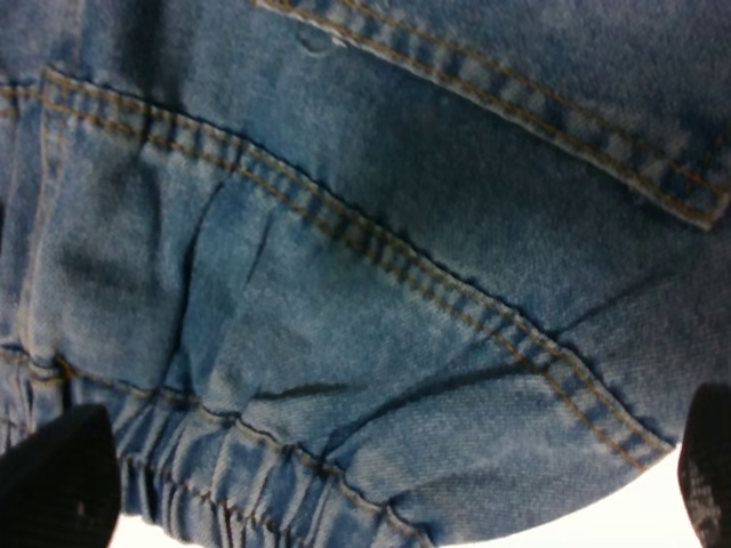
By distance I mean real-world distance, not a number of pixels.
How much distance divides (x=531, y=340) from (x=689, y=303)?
0.032m

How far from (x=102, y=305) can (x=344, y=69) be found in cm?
8.5

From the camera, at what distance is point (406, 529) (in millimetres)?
165

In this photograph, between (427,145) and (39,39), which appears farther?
(39,39)

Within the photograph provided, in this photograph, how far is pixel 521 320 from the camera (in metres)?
0.155

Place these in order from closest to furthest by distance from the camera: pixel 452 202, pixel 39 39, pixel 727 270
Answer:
pixel 727 270 → pixel 452 202 → pixel 39 39

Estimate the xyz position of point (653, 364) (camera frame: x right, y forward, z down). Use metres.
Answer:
(0.058, 0.140, 0.019)

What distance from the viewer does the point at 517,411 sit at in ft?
0.494

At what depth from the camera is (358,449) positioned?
16.8cm

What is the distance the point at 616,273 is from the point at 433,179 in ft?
0.144

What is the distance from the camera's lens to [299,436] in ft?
0.574

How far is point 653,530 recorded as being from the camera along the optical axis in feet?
0.523

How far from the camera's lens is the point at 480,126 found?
152mm

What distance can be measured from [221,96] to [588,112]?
90 millimetres

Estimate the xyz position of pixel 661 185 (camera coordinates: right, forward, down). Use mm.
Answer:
(59, 140, -17)

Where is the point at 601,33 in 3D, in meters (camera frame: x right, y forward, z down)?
(0.048, 0.143, -0.049)

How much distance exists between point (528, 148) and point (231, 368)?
0.092 m

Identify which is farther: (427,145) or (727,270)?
(427,145)

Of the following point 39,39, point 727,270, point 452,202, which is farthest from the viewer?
point 39,39

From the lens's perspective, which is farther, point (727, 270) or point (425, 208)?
point (425, 208)

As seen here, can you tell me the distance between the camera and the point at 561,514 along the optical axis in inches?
6.32

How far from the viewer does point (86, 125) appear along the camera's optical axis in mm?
175

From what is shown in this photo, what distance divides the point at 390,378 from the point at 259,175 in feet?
0.196
